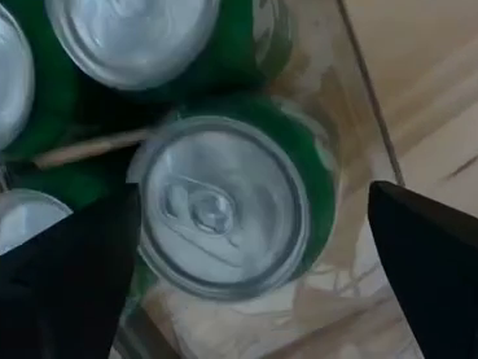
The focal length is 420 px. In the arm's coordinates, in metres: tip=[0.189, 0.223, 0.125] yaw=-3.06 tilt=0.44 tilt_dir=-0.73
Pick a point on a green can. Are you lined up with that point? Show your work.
Green can: at (8, 101)
Going straight down, the gripper lands at: (252, 201)
Offset right in the picture ≈ -0.077 m
Offset up in the picture ≈ 0.027 m
Picture right, in the arm's axes = (cos(yaw), sin(yaw)) = (cos(-3.06), sin(-3.06)) = (-0.997, -0.082)
Picture up, in the arm's axes = (-sin(yaw), cos(yaw)) = (0.082, -0.997)
Move = offset right × picture right + offset up × picture up = -0.077 × (-0.997, -0.082) + 0.027 × (0.082, -0.997) = (0.079, -0.021) m
Goal = tip + move = (0.189, 0.223) + (0.079, -0.021) = (0.268, 0.202) m
Length of the move = √(0.079² + (-0.021)²) = 0.082 m
Lined up (within 0.02 m)? 0.082 ≥ 0.02, so no
